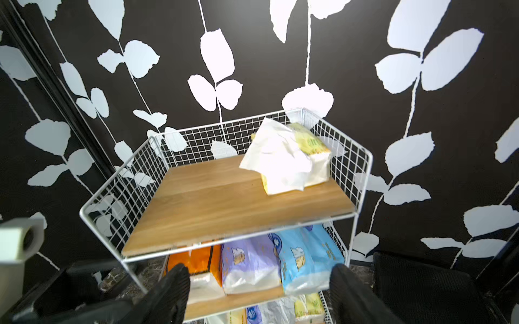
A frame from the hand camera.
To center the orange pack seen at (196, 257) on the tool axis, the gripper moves 10.4 cm to the left and 17.9 cm down.
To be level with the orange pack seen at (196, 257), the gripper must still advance 14.8 cm.
